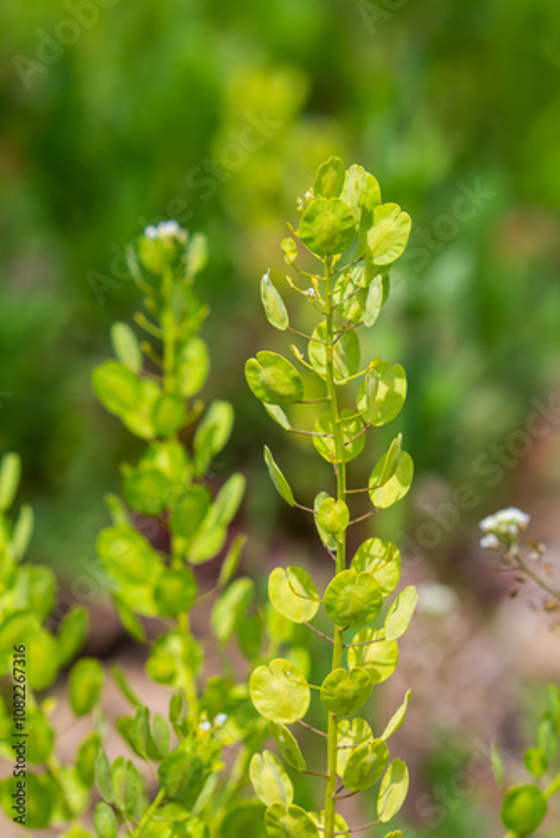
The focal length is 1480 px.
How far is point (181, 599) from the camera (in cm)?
34.0
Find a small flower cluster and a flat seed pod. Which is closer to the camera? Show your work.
Small flower cluster: at (502, 527), depth ≈ 37.2 cm
Flat seed pod: at (280, 691), depth ≈ 29.7 cm
Depths: 29.7 < 37.2
Closer to the camera: flat seed pod
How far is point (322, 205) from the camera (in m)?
0.284
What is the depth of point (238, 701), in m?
0.347
